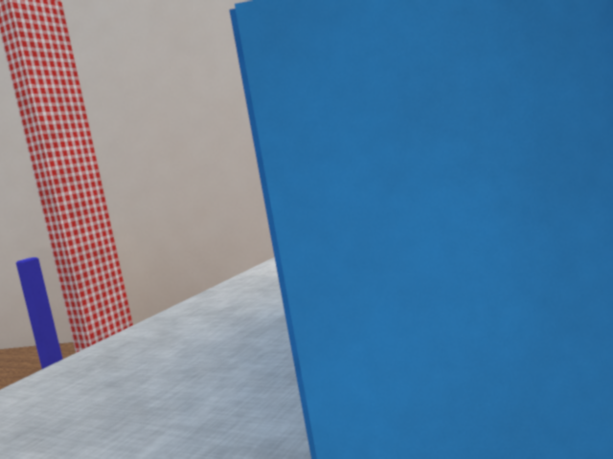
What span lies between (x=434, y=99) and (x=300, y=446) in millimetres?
276

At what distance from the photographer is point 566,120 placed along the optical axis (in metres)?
0.28

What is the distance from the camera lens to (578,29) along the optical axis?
0.28 m

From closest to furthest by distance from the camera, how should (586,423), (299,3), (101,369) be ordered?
1. (299,3)
2. (586,423)
3. (101,369)

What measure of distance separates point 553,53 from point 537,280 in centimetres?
11.2

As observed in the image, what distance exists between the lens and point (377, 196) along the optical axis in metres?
0.28

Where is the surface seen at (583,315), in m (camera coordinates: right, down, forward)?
(0.142, 0.044, 0.295)

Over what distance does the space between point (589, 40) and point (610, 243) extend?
10.0 cm

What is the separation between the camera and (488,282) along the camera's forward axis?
0.957 ft

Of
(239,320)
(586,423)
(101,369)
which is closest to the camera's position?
(586,423)

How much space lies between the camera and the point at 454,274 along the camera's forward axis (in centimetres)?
29.1

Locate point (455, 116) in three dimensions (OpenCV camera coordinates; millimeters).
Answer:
(73, -55, 280)

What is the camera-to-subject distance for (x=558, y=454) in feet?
1.00

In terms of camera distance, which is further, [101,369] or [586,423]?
[101,369]

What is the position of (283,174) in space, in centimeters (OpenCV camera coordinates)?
(-1.2, -2.7, 28.3)

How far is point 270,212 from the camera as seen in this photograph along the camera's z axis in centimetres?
29.2

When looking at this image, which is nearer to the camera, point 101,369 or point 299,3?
point 299,3

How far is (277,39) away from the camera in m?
0.27

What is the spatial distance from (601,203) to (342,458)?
0.612 ft

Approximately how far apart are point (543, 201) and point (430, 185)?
0.06 meters

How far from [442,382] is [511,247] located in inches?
3.11

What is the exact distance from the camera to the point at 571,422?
30.3 centimetres
